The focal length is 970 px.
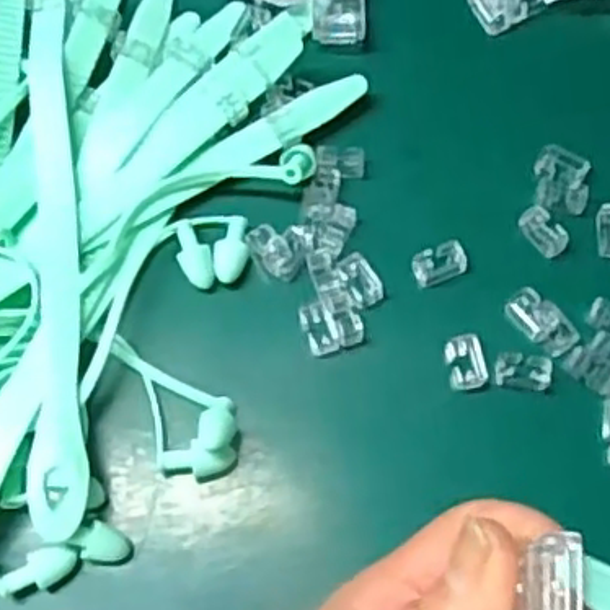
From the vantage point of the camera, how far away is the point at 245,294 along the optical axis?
32.4 cm

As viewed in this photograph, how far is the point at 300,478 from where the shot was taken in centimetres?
30.5

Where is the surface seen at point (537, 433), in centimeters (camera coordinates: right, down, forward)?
(7.5, 4.1, 30.8)

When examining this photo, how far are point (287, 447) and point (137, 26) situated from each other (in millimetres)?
161

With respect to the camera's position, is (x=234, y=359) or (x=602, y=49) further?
(x=602, y=49)

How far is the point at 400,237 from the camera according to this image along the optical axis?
0.329 meters

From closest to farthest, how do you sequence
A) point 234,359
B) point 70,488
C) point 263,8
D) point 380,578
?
point 380,578 < point 70,488 < point 234,359 < point 263,8

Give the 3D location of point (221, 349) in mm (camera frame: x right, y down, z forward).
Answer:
(-28, 15, 320)

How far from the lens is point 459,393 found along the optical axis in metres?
0.311

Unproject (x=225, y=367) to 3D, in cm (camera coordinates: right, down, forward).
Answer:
(-2.6, 2.1, 31.7)

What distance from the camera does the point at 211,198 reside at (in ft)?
1.098

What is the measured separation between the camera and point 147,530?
0.982 feet

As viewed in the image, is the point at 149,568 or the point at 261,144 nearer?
the point at 149,568

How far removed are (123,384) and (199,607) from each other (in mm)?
76

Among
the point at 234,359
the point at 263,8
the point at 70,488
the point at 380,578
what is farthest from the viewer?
the point at 263,8

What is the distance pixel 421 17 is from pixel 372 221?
0.284 ft

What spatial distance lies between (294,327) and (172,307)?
4.2 cm

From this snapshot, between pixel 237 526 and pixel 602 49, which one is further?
pixel 602 49

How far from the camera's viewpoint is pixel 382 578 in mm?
220

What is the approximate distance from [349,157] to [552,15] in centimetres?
10.1

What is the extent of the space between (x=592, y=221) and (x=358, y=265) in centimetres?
8.2

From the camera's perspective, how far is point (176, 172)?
33.1 centimetres

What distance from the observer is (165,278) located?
0.326 meters
